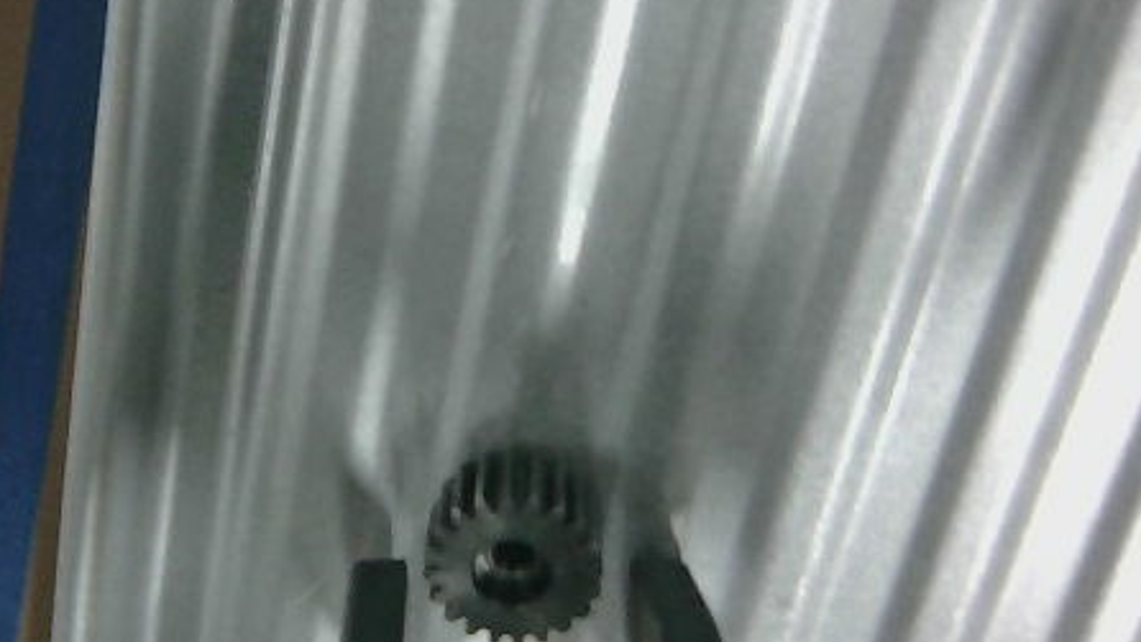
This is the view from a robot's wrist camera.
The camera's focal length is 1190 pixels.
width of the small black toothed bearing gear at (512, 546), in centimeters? approx. 2.1cm
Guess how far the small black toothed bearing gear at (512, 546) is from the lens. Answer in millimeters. approx. 150mm
